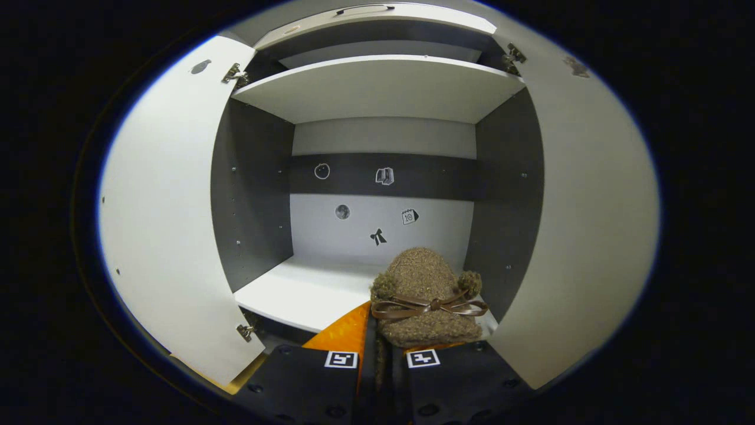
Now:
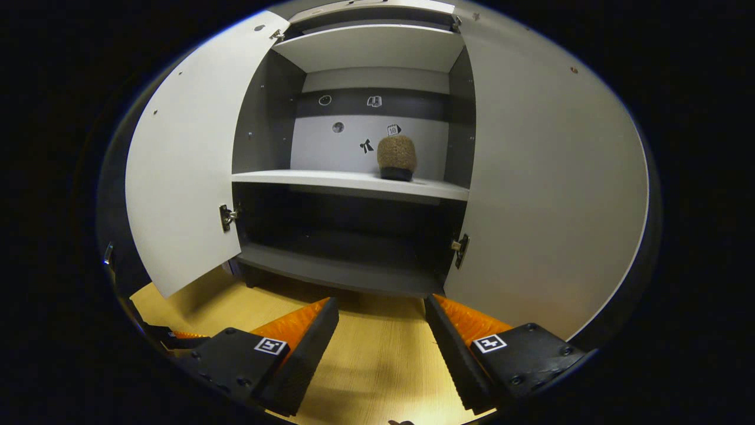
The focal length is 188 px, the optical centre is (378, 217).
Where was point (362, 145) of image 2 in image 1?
[373, 236]
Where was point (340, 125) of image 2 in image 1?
[344, 209]
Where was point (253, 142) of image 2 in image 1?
[245, 247]
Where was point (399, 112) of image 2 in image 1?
[415, 191]
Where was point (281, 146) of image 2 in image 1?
[278, 237]
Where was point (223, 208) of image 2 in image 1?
[239, 327]
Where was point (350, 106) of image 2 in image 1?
[355, 182]
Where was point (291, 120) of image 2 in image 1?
[284, 196]
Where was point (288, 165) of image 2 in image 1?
[291, 255]
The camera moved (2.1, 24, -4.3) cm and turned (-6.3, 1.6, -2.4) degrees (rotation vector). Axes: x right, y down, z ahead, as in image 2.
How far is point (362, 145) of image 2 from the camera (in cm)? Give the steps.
In image 1: (373, 236)
Lens distortion: too large to triangulate
Depth ≈ 52.1 cm
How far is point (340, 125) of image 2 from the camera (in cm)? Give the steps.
In image 1: (344, 209)
Lens distortion: too large to triangulate
Depth ≈ 50.8 cm
